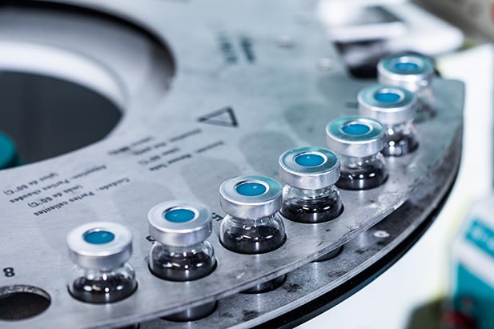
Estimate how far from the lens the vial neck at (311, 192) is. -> 51.3 cm
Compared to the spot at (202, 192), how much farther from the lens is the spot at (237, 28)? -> 15.6 cm
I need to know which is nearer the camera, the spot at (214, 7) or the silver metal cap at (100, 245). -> the silver metal cap at (100, 245)
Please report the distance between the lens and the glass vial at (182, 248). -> 48.2 cm
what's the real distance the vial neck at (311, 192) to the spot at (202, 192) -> 4.3 cm
